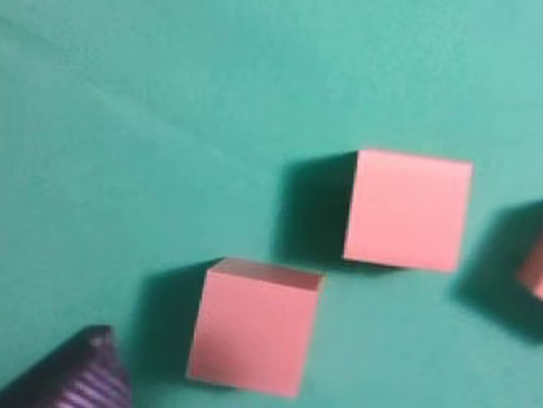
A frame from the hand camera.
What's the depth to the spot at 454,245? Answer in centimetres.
It's roughly 22.2 cm from the lens.
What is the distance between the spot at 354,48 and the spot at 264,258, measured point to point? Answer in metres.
I get 0.073 m.
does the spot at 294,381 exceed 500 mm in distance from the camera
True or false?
false
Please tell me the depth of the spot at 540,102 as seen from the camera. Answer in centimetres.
24.5 cm, roughly.
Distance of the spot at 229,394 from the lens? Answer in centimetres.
I'd estimate 26.3 cm.
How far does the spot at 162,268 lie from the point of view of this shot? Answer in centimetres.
I'd say 26.2 cm.
